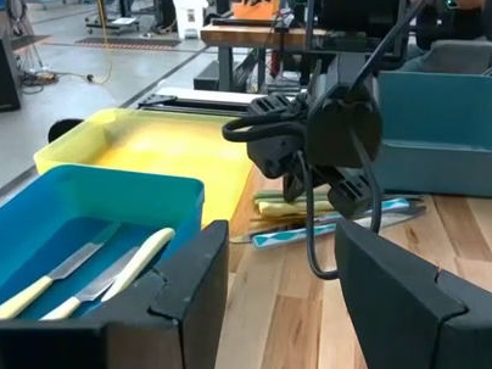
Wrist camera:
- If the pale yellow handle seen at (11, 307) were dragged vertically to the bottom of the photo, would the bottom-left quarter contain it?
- Yes.
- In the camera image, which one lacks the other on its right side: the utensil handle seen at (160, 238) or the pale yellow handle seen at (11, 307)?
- The utensil handle.
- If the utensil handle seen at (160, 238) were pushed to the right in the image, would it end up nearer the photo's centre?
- Yes.
